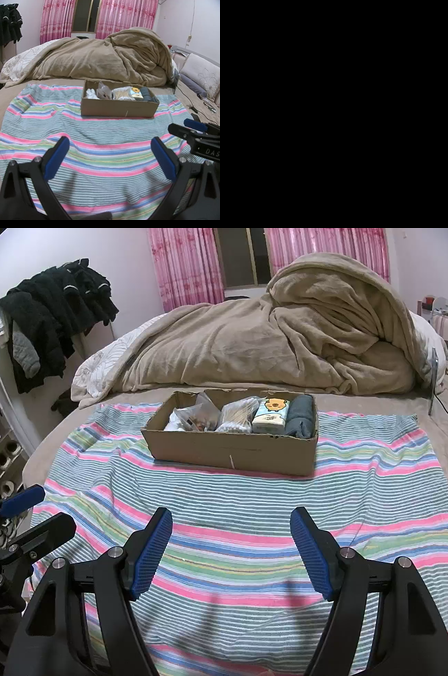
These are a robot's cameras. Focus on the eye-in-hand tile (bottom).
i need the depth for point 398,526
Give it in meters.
Estimated at 0.191 m.

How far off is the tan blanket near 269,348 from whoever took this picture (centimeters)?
I'd estimate 48.7 cm.

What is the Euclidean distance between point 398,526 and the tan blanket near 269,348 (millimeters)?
About 477 mm, straight-line.

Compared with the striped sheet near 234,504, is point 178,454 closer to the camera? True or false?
False

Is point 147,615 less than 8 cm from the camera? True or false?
False

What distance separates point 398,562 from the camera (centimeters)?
Maybe 5.8 cm.

